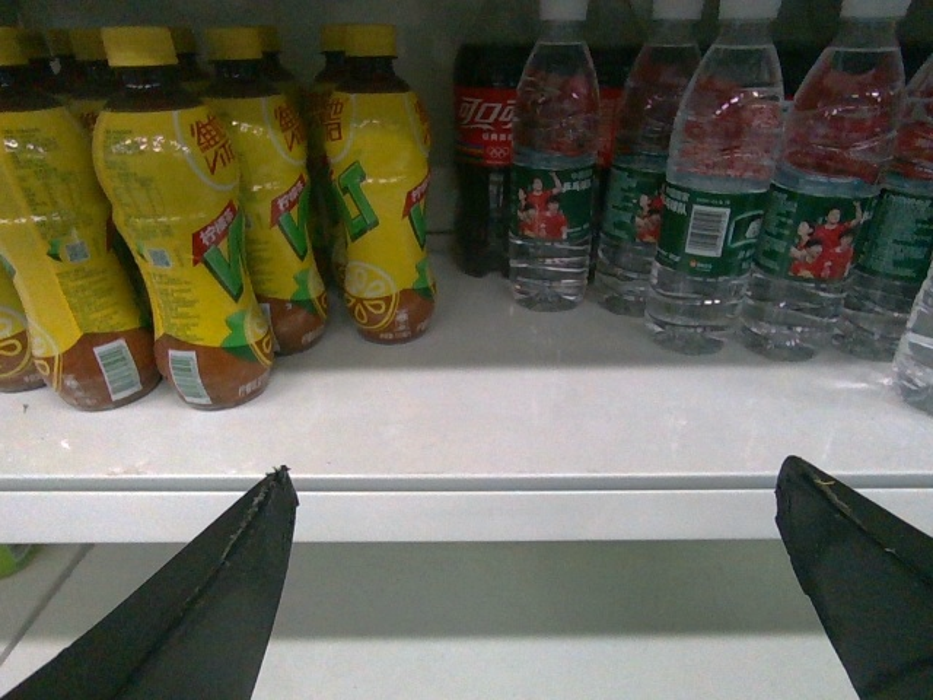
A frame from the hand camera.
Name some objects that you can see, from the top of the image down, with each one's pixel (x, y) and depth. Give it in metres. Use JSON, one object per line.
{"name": "dark cola bottle", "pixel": [490, 63], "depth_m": 0.453}
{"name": "clear plastic water bottle", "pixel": [664, 67], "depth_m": 0.393}
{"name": "yellow tea bottle", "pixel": [69, 75], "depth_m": 0.335}
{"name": "yellow tea bottle", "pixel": [285, 80], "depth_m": 0.363}
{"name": "clear plastic water bottle", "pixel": [556, 121], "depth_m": 0.408}
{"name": "yellow tea bottle", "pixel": [378, 133], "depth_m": 0.353}
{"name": "yellow tea bottle", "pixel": [267, 136], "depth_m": 0.341}
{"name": "clear plastic water bottle", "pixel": [725, 140], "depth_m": 0.351}
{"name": "clear plastic water bottle", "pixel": [838, 142], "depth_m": 0.340}
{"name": "yellow tea bottle", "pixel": [166, 165], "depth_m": 0.281}
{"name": "yellow tea bottle", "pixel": [328, 245], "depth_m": 0.428}
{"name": "clear plastic water bottle", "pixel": [894, 254], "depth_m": 0.375}
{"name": "yellow tea bottle", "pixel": [89, 340], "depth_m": 0.334}
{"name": "yellow tea bottle", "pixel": [18, 371], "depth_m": 0.367}

